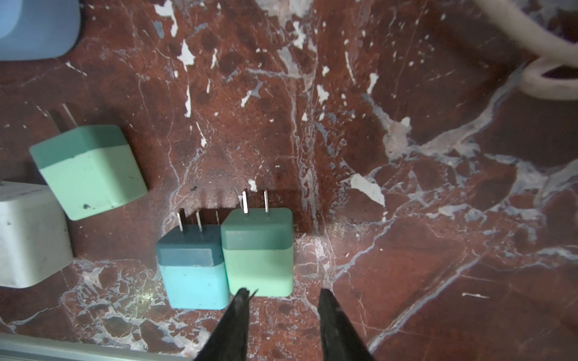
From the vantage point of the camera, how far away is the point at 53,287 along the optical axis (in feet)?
0.556

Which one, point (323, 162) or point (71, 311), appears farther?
point (71, 311)

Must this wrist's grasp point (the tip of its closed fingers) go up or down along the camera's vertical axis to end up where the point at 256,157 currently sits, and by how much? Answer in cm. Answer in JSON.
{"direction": "up", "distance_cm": 6.5}

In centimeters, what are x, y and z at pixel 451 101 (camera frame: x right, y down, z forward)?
(9.6, -4.2, 11.4)

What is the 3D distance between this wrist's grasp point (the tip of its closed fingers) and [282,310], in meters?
0.075

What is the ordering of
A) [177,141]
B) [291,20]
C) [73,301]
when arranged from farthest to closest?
[73,301]
[177,141]
[291,20]

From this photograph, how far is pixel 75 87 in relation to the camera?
12.9cm

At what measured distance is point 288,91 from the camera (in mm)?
120

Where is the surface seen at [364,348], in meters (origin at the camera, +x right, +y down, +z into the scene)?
(0.025, 0.047, 0.062)

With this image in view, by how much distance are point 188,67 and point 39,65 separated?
0.097 meters

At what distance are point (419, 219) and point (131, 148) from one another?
0.639ft

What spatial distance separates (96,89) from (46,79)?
33mm

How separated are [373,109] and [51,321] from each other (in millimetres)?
305

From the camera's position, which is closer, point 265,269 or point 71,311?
point 265,269

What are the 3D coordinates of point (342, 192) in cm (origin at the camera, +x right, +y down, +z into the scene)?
(3.9, 0.6, 13.1)

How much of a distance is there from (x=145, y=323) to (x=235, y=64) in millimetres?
203

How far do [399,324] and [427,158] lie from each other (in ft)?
0.382

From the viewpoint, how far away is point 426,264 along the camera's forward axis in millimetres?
138

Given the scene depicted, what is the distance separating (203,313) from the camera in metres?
0.163

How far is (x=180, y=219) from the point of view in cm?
14.0

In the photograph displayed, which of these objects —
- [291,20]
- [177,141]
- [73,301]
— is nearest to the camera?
[291,20]

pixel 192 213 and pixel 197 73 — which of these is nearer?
pixel 197 73

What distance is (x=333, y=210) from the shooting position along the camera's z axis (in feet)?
0.442

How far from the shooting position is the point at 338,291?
0.148m

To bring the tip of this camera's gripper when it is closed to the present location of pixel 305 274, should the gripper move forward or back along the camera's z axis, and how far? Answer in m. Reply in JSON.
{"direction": "forward", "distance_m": 0.053}

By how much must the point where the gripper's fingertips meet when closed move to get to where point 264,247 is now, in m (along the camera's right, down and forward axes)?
(-0.008, -0.016, 0.021)

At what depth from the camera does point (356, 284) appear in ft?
0.480
